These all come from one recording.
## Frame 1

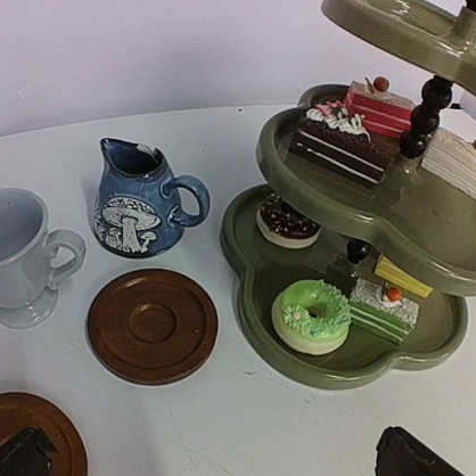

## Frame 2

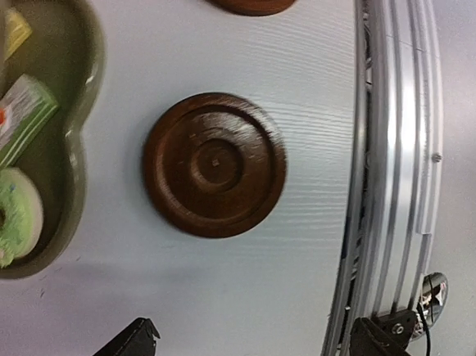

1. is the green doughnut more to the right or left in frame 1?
Right.
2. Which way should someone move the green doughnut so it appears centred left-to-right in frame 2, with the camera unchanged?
Right.
